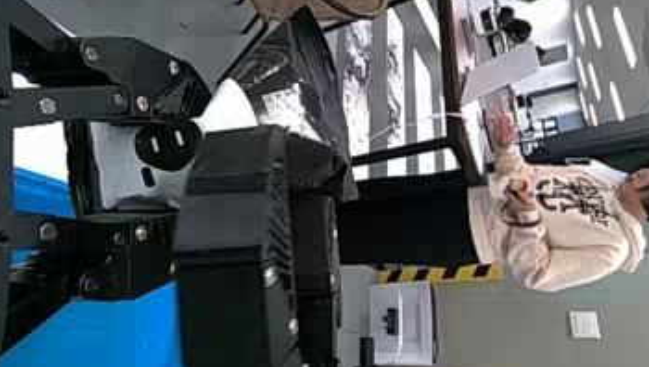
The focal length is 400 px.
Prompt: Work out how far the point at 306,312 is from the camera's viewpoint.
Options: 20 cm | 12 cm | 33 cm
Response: 20 cm

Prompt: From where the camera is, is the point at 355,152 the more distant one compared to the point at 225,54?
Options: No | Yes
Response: Yes

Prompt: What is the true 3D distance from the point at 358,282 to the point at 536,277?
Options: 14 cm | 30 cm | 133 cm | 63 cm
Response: 133 cm

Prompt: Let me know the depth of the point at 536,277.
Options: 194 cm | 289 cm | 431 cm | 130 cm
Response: 130 cm

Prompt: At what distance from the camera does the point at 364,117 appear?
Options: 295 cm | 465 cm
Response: 295 cm

